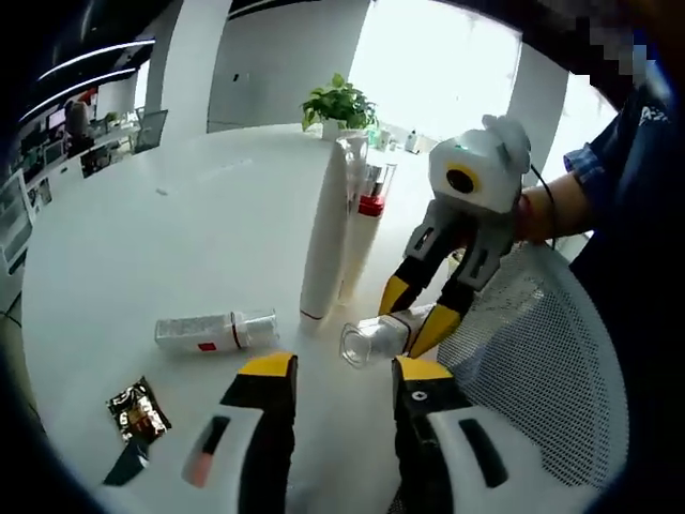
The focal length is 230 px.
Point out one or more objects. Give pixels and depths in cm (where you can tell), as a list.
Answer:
- tall white tube (324, 230): 13.8 cm
- dark sachet (137, 410)
- white mesh basket (535, 353)
- clear bottle (214, 330)
- potted plant (340, 105): 91.0 cm

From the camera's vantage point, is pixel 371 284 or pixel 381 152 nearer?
pixel 371 284

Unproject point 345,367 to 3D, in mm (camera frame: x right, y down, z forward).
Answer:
(-1, 106, 198)

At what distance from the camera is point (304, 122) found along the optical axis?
1.078 meters

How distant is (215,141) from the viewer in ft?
2.472

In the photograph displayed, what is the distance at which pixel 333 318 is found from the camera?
241mm

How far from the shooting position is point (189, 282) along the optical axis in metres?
0.224

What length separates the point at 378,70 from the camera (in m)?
1.836

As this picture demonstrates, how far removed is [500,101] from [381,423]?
2.763m

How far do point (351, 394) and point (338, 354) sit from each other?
43 millimetres

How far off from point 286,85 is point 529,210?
3.142 m

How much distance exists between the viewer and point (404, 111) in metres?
2.023

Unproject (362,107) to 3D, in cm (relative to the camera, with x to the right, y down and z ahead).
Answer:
(8.0, -75.8, 96.5)

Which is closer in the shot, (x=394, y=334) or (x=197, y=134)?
(x=394, y=334)

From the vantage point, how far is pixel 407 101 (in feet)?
6.375

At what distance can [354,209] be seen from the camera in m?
0.156

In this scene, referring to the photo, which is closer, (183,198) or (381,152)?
(183,198)

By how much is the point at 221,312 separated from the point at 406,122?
8.323ft
